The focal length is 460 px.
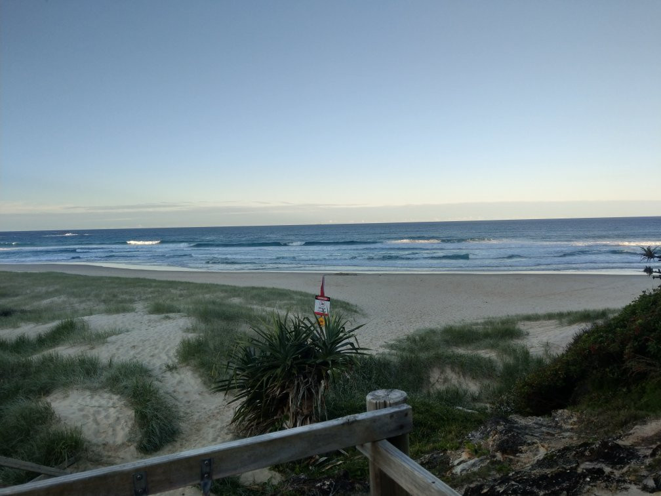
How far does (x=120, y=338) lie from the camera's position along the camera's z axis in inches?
409

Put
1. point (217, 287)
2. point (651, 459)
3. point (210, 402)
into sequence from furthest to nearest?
point (217, 287)
point (210, 402)
point (651, 459)

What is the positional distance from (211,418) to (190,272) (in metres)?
31.9

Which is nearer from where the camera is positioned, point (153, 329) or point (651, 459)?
point (651, 459)

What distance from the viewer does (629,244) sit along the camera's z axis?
181 feet

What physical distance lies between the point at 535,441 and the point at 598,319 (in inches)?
330

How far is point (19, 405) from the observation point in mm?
6223

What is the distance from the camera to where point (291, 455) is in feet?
8.38

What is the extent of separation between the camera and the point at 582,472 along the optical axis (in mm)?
3420

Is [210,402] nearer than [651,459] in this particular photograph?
No

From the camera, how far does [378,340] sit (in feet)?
39.5

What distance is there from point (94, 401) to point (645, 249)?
815 cm

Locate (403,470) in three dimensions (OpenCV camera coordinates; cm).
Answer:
(41, 124, 255)

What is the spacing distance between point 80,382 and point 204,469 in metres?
6.07

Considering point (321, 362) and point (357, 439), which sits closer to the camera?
point (357, 439)

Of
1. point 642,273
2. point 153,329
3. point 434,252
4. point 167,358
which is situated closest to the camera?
point 167,358

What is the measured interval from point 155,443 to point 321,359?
2.38 m

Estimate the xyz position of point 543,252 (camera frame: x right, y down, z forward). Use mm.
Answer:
(22074, 441, 47250)

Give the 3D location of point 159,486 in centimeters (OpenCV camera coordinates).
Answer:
(-85, 118, 226)

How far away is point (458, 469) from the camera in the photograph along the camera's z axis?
165 inches

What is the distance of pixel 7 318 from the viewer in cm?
1367

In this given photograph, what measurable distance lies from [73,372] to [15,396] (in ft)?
3.09

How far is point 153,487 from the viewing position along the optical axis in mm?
2258
